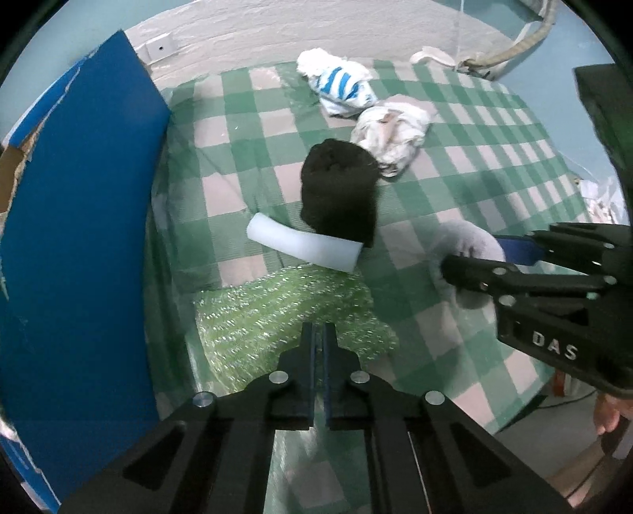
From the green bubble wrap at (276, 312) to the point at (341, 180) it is 0.079 m.
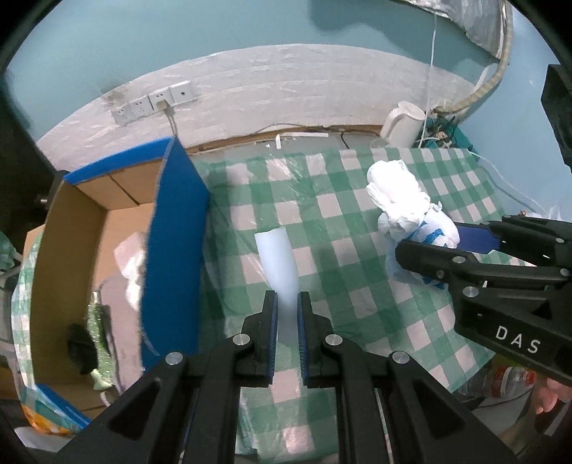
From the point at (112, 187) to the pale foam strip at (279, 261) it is 0.280 m.
